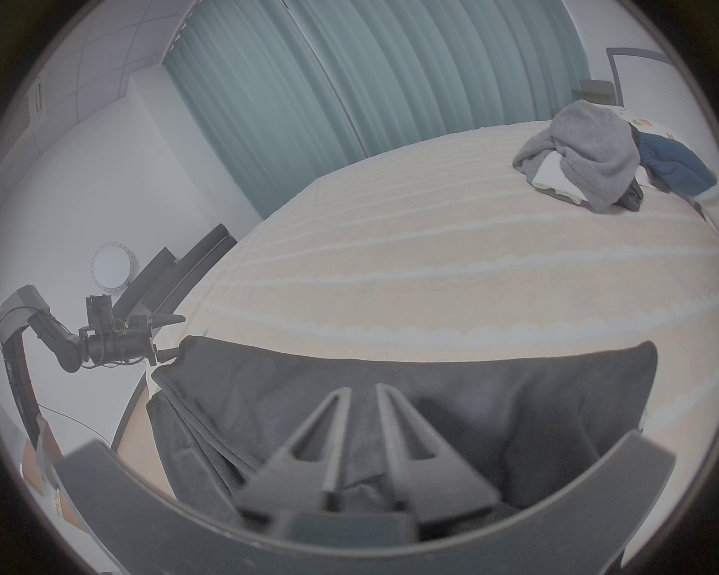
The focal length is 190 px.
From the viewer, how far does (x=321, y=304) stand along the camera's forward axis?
0.23 metres

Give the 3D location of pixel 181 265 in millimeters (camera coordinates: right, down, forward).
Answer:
(-1824, -231, 1547)

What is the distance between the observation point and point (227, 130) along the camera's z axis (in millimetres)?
1393

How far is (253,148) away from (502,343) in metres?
2.28

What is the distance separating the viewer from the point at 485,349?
0.12 meters

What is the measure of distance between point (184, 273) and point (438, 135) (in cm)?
252.1

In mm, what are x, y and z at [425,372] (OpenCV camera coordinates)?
(45, 56, 121)

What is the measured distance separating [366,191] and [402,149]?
62.6cm

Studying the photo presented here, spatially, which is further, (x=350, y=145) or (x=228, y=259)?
(x=350, y=145)

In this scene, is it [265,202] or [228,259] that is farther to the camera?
[265,202]

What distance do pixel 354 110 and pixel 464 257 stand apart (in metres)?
1.48

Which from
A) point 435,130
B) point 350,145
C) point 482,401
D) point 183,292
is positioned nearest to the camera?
point 482,401

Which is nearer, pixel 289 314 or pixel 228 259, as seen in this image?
pixel 289 314

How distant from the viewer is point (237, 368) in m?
0.21

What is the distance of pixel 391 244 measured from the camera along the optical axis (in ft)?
0.85

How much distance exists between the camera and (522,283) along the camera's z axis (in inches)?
5.36

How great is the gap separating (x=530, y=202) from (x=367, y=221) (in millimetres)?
262

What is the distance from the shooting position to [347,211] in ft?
1.43

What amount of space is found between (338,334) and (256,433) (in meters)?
0.12

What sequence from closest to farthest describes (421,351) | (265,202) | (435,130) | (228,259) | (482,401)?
1. (482,401)
2. (421,351)
3. (228,259)
4. (435,130)
5. (265,202)

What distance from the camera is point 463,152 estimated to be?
1.508 ft

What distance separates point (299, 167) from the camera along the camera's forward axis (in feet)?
5.09

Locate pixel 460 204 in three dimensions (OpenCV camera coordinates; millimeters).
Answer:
(154, -127, 260)
